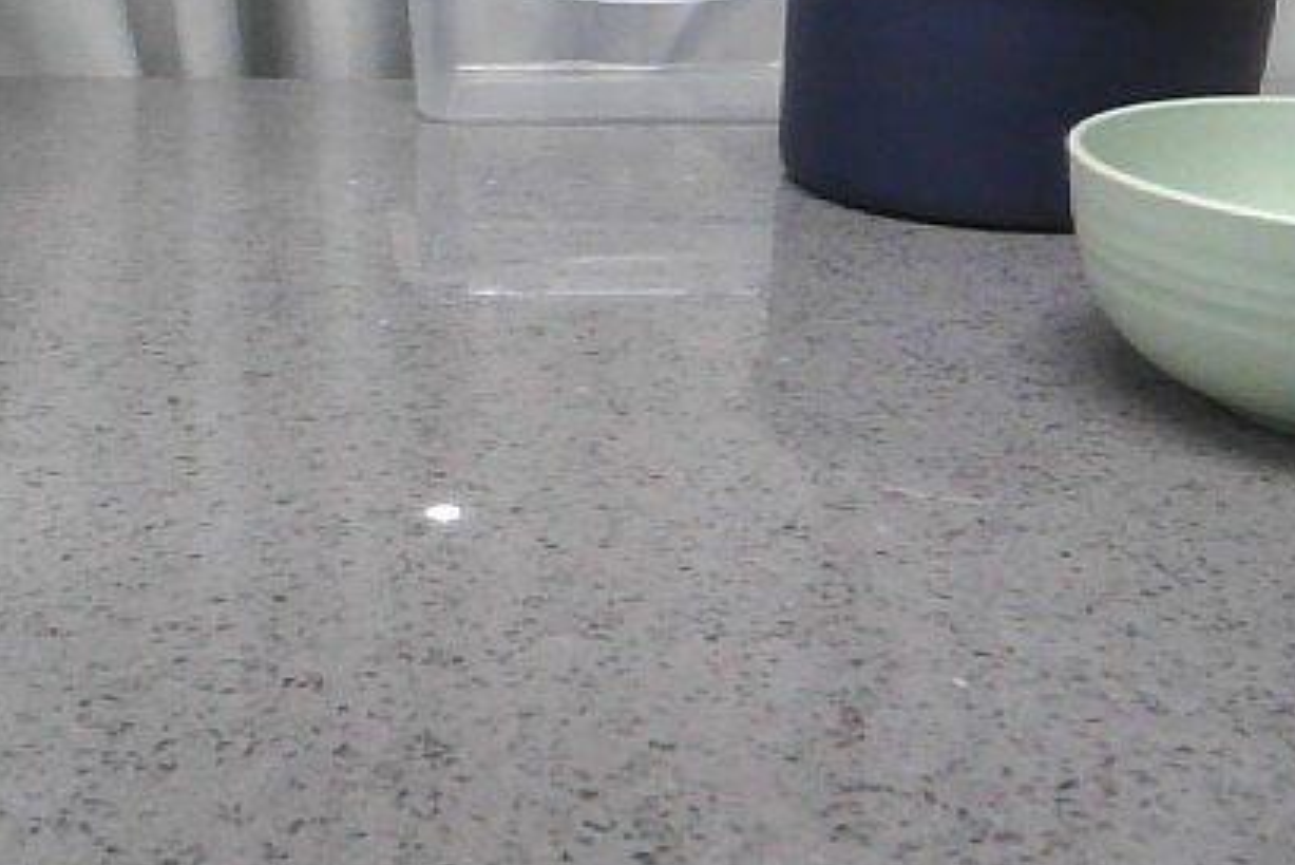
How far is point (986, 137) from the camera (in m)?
0.485
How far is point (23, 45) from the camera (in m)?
0.743
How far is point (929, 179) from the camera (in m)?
0.496
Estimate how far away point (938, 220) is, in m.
0.501
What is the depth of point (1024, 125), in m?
0.481
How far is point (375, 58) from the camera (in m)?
0.777
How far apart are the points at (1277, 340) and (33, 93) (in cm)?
61.1
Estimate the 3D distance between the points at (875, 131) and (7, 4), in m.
0.445
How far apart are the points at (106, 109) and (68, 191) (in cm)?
4.5
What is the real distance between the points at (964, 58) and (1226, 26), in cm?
8.4
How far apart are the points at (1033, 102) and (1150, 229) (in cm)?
17.0
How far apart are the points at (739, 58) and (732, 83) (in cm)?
1.2
